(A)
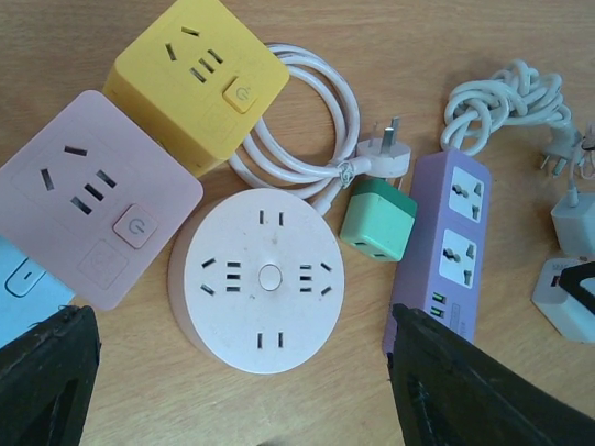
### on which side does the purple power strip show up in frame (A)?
right

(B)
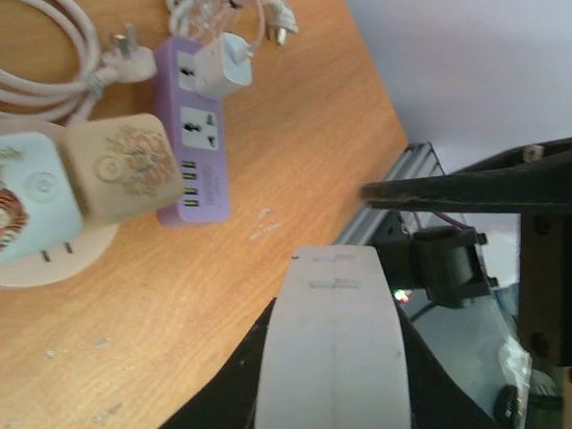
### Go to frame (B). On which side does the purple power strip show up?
left

